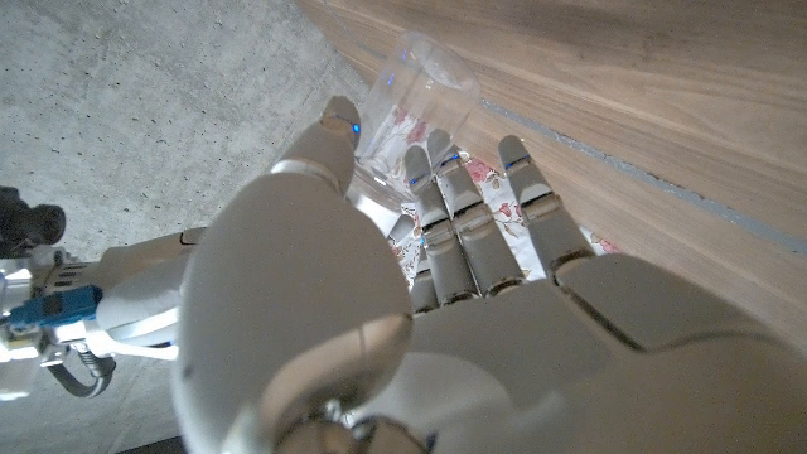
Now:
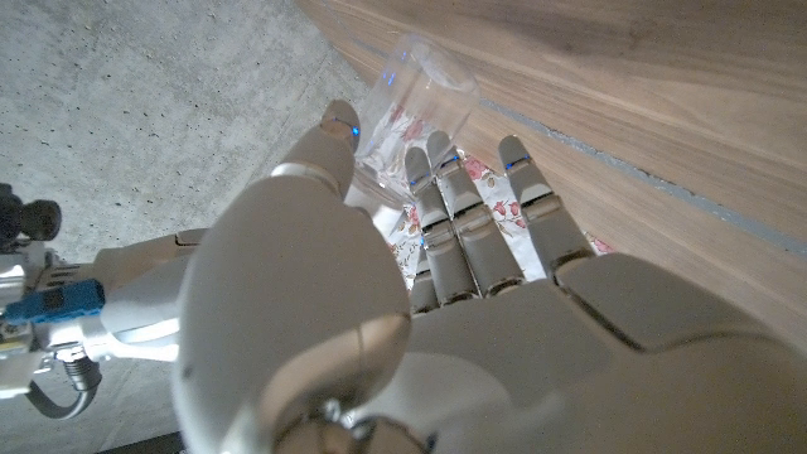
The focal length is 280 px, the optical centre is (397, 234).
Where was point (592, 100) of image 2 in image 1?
[602, 107]
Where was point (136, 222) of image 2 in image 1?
[144, 227]
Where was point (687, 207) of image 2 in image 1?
[696, 210]
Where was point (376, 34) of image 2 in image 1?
[383, 40]
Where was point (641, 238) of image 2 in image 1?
[648, 240]
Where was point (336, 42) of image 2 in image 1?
[340, 46]
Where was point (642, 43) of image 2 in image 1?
[655, 56]
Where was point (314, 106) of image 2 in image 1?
[318, 110]
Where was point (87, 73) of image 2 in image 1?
[97, 82]
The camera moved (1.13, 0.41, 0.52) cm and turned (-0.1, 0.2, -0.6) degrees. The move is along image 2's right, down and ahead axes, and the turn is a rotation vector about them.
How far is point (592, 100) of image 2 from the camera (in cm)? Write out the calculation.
Match in image 1: (602, 107)
Lens distortion: small, but non-square pixels can throw off triangulation
Depth by eye ≈ 19.7 cm
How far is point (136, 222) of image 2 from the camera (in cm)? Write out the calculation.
Match in image 1: (144, 227)
Lens distortion: small
Corrected for the turn = (144, 227) rotated by (0.1, -0.2, 0.6) degrees = (142, 224)
Disparity in x = 142 - 136 = 6 px, too small to triangulate
Depth by eye ≈ 68.8 cm
